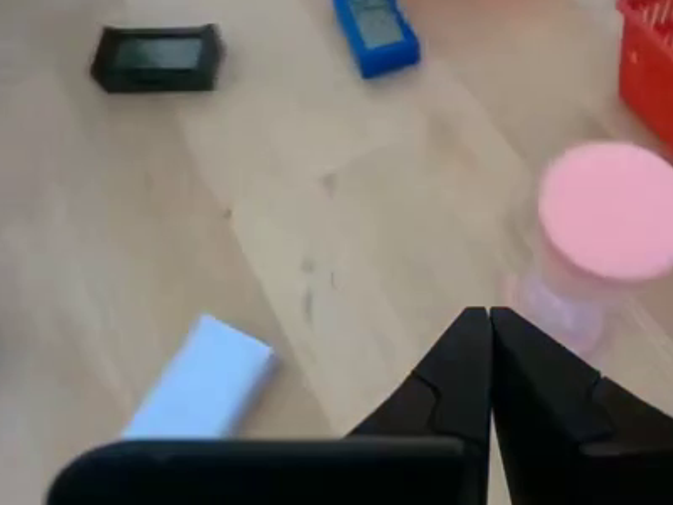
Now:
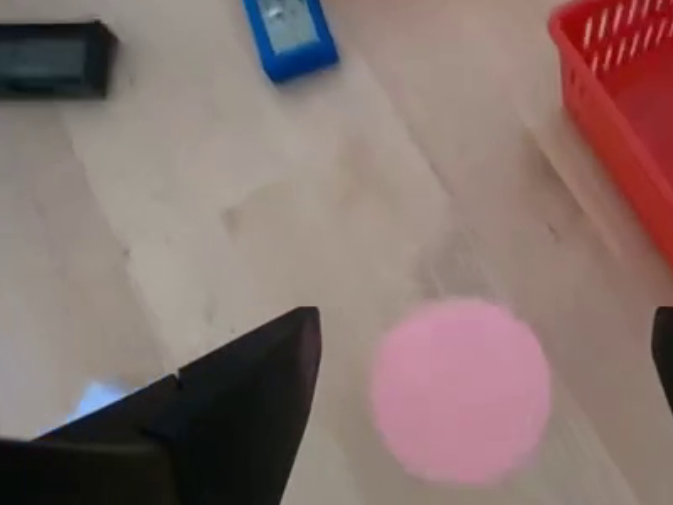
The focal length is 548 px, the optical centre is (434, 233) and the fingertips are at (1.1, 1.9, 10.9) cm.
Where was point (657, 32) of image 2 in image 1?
out of view
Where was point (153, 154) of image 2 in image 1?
[255, 133]
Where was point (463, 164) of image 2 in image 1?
[535, 138]
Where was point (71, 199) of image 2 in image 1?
[179, 170]
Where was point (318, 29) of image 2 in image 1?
[404, 32]
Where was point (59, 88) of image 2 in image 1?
[171, 81]
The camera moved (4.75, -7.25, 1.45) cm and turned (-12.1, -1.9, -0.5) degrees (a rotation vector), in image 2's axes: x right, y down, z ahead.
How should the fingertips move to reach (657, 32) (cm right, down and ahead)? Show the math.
Same point in image 1: out of view, so can't triangulate
Depth ~ 23.6 cm
Right of the camera = (x - centre x) * depth / focal length = (657 - 434) * 23.6 / 548 = 9.6 cm
Down from the camera = (y - centre y) * depth / focal length = (32 - 233) * 23.6 / 548 = -8.7 cm
From the fingertips = (right, down, depth) - fingertips = (9.6, -8.7, 23.6) - (1.1, 1.9, 10.9) = (8.5, -10.6, 12.7) cm
Between the fingers? no
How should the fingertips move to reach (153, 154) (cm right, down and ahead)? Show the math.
Same point in image 1: (255, 133)
Lens distortion: small
Corrected for the turn = (255, 133) rotated by (12.1, 1.9, 0.5) degrees = (266, 7)
Shift in y = 7 - 154 = -147 px
Pixels from centre = 7 - 233 = -226 px
Depth = (focal length * move down - pixels from centre * move ahead) / shift = (548 * (-7.25) - (-226) * 1.45) / (-147) = (-3973 - (-327.7)) / (-147) = -3645.3 / (-147) = 24.8 cm
Right of the camera = (x - centre x) * depth / focal length = (153 - 434) * 24.8 / 548 = -12.7 cm
Down from the camera = (y - centre y) * depth / focal length = (154 - 233) * 24.8 / 548 = -3.6 cm
From the fingertips = (right, down, depth) - fingertips = (-12.7, -3.6, 24.8) - (1.1, 1.9, 10.9) = (-13.8, -5.5, 13.9) cm
Between the fingers? no
